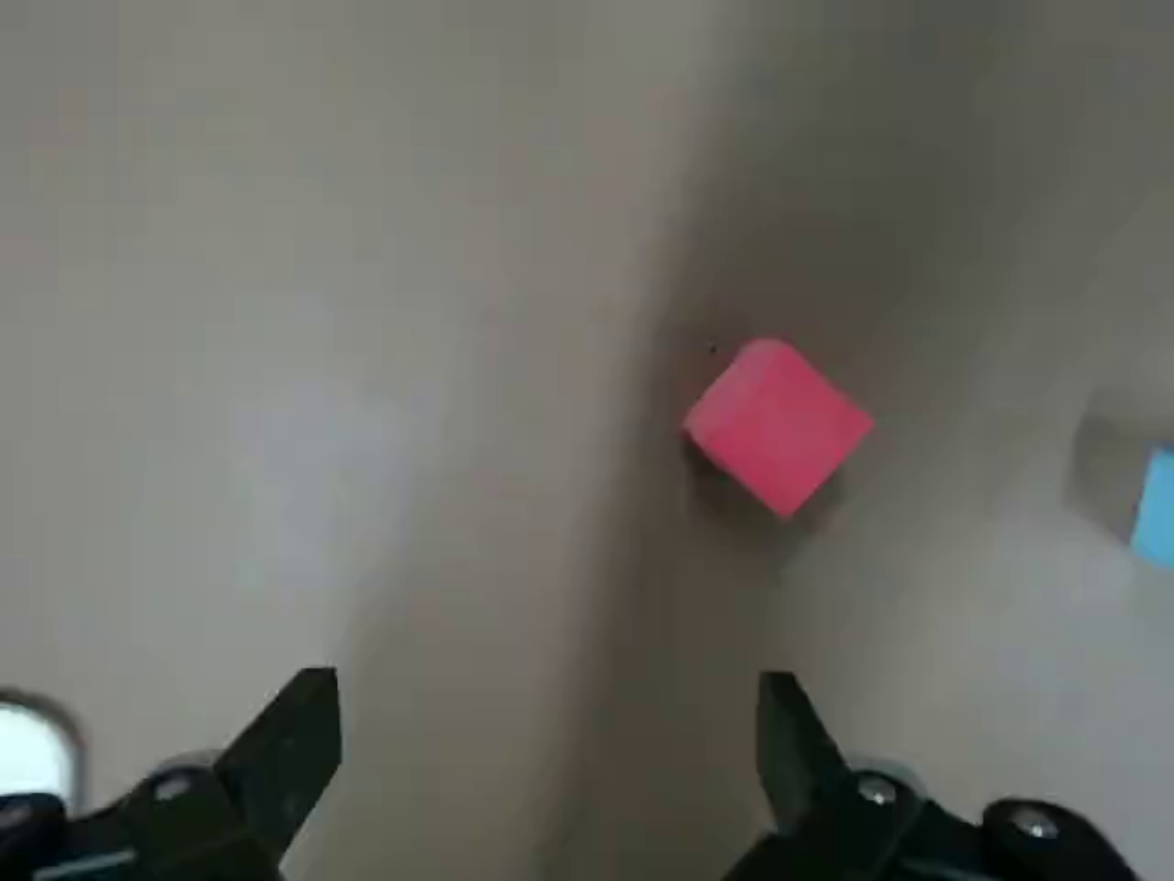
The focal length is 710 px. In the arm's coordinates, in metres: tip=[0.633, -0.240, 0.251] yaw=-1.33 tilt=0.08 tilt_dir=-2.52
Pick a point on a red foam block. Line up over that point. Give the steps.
Red foam block: pixel (773, 423)
Where the gripper would land: (570, 454)
Offset right in the image ≈ 0.096 m
Offset up in the image ≈ 0.026 m
Image right, in the arm's axes = (cos(yaw), sin(yaw)) = (cos(-1.33), sin(-1.33)) = (0.238, -0.971)
Image up, in the arm's axes = (-sin(yaw), cos(yaw)) = (0.971, 0.238)
Move = offset right · image right + offset up · image up = 0.096 · (0.238, -0.971) + 0.026 · (0.971, 0.238) = (0.048, -0.087) m
Goal = tip + move = (0.633, -0.240) + (0.048, -0.087) = (0.681, -0.327) m
Length of the move = √(0.048² + (-0.087)²) = 0.099 m
Already lined up (within 0.02 m)? 0.099 ≥ 0.02, so no
